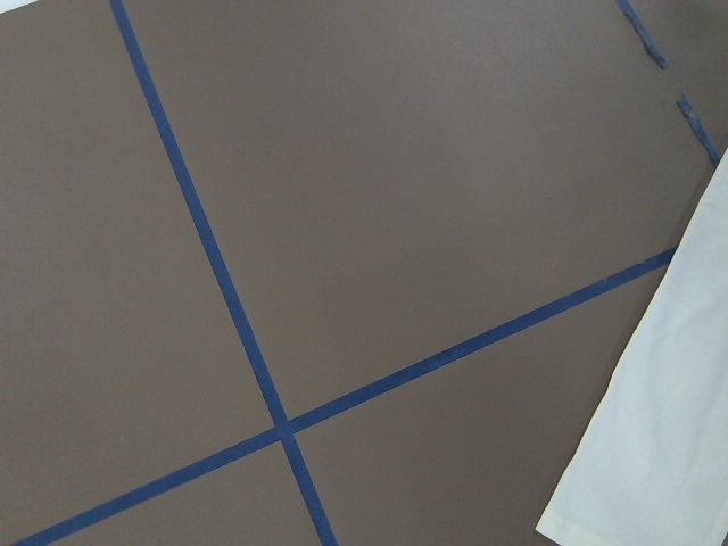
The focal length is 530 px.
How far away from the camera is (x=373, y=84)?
43.2 centimetres

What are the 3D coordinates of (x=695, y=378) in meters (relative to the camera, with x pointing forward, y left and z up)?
(0.394, -0.247, -0.076)

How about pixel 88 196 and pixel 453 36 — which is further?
pixel 453 36

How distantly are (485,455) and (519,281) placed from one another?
13.1 cm

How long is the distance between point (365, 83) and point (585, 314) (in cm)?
25.2

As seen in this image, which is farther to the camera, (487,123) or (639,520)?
(487,123)

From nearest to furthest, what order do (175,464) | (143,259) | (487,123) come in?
(175,464) < (143,259) < (487,123)

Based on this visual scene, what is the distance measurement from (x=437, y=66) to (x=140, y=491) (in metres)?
0.394

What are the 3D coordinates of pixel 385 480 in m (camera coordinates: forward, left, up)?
(0.373, -0.014, -0.144)

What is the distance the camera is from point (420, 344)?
0.392 metres

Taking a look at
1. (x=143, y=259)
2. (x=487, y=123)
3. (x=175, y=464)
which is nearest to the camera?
(x=175, y=464)

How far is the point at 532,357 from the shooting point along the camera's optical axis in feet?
1.292

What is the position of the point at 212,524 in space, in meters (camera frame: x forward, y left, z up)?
(0.362, 0.104, -0.171)

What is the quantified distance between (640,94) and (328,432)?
0.373m

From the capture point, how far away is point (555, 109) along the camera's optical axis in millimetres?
434

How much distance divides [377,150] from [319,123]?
0.052 metres

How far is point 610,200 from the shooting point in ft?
1.379

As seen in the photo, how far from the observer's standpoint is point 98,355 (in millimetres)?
381

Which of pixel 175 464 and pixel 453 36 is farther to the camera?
pixel 453 36

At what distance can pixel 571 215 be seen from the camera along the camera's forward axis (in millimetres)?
417

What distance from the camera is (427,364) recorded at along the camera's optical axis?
0.390m

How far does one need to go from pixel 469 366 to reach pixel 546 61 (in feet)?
0.862

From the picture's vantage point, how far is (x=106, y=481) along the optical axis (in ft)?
1.197
